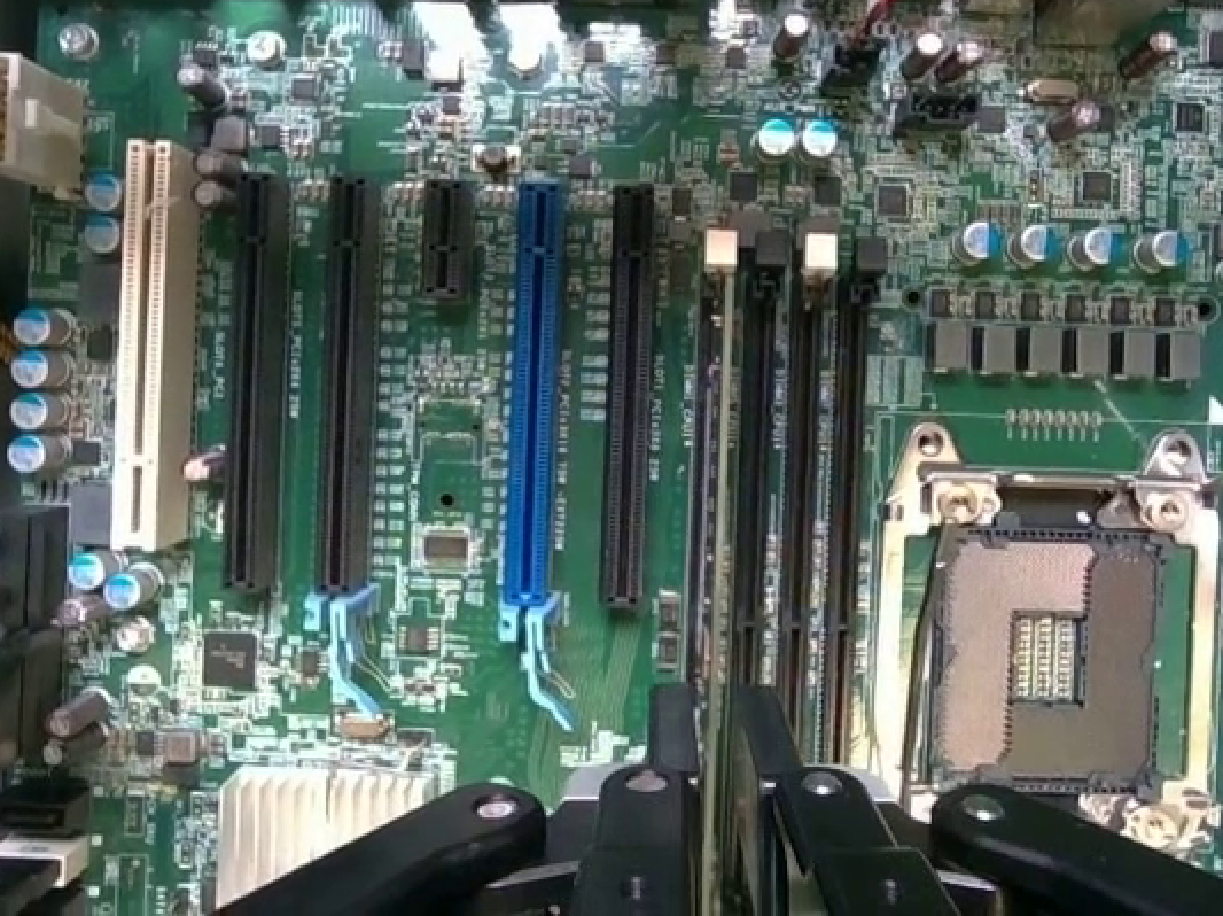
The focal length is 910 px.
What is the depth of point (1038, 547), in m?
0.200
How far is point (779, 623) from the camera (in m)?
0.200
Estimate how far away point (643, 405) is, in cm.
19.9
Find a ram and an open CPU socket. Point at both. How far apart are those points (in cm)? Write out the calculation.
Ram: at (710, 503), depth ≈ 20.1 cm
Open CPU socket: at (1052, 639), depth ≈ 20.0 cm
Difference across the image ≈ 8.2 cm
Depth difference = 20.1 - 20.0 = 0.1 cm
Distance = √(difference across the image² + depth difference²) = √(8.2² + 0.1²) = 8.2 cm
